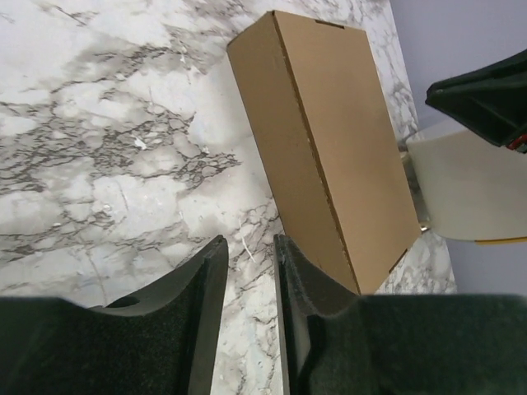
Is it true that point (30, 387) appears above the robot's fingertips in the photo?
no
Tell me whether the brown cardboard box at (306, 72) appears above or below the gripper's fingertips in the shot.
above
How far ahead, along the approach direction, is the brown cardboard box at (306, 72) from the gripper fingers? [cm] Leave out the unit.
17.7
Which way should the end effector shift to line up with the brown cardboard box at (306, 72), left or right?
right
